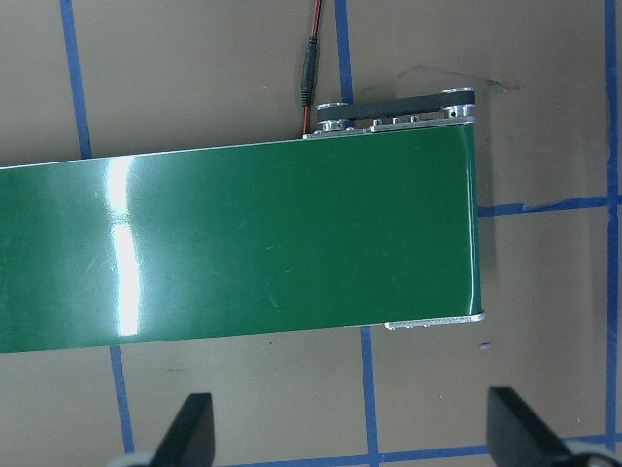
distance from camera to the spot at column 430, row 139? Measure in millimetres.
The range from the camera to the spot at column 430, row 139 is 347 millimetres.
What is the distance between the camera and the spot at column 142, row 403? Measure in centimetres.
The range from the camera to the spot at column 142, row 403 is 44.6 centimetres.
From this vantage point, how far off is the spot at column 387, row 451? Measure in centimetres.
The spot at column 387, row 451 appears at a camera distance of 45.2 centimetres.
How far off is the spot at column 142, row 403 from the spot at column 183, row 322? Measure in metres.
Between the spot at column 183, row 322 and the spot at column 142, row 403, the distance is 0.138 metres.
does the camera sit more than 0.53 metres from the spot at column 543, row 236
No.
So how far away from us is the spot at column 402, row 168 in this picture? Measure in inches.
The spot at column 402, row 168 is at a depth of 13.8 inches.
